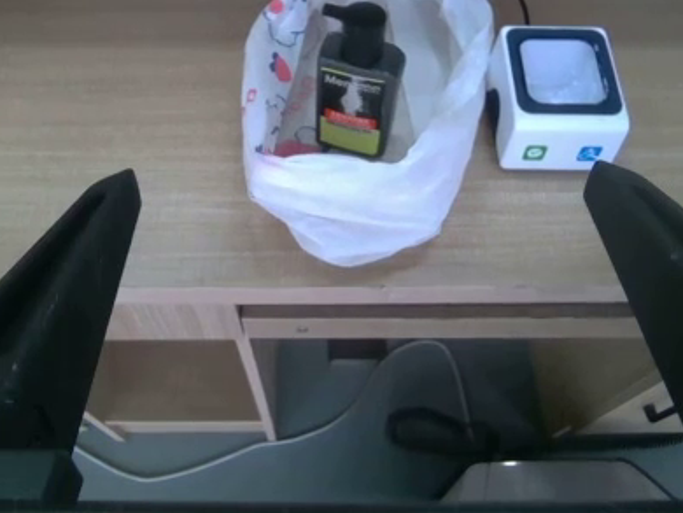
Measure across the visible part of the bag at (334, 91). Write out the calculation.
Real size ≈ 19.0 cm
Opposite edges: (242, 84), (481, 104)
Size in the image = √((481 - 242)² + (104 - 84)²) = 240 px
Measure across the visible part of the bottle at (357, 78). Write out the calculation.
Real size ≈ 5.9 cm
Opposite edges: (317, 76), (398, 82)
Size in the image = √((398 - 317)² + (82 - 76)²) = 81 px
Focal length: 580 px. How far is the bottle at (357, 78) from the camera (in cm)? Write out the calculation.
Distance from the camera = focal length × real size / size in the image = 580 × 5.9 / 81 = 42.2 cm
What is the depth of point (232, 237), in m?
0.44
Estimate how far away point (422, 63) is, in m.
0.54
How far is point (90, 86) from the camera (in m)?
0.53
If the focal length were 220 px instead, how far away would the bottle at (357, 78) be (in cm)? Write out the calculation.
Distance from the camera = focal length × real size / size in the image = 220 × 5.9 / 81 = 16.0 cm
